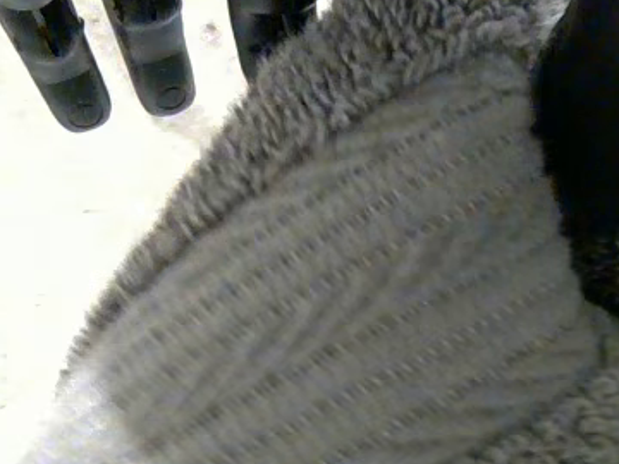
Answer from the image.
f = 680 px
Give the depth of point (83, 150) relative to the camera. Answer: From the lens, point (83, 150) is about 57.1 cm away.
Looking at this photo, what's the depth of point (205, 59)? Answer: Point (205, 59) appears at a camera distance of 60.5 cm.
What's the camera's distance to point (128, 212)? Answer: The scene depth at point (128, 212) is 58.6 cm.
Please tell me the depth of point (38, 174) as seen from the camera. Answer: Point (38, 174) lies at roughly 55.9 cm from the camera.
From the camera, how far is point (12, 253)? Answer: The distance from the camera to point (12, 253) is 55.3 cm.
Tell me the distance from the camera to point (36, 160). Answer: By my estimate, point (36, 160) is 55.8 cm from the camera.
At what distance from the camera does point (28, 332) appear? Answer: The camera is separated from point (28, 332) by 56.0 cm.
